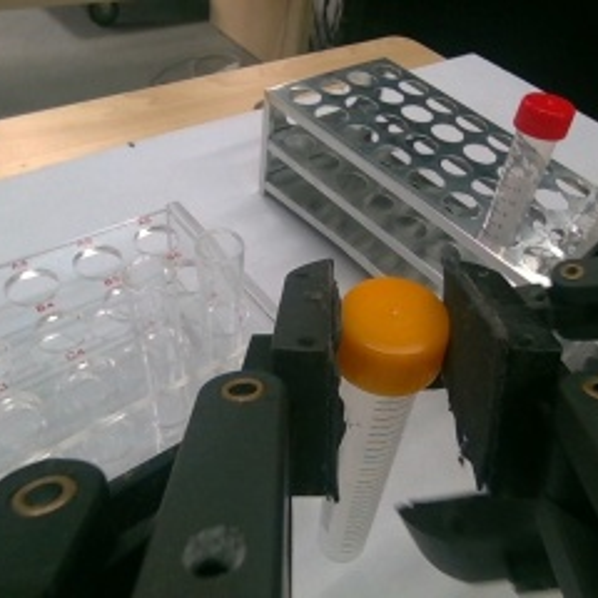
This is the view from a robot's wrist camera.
1. Trimming one side off the image so that the red cap at pixel (544,110) is cut out, which side goes, the left or right?
right
2. If the robot turns its camera a little to the right, does the red cap at pixel (544,110) move toward the middle of the view?
yes
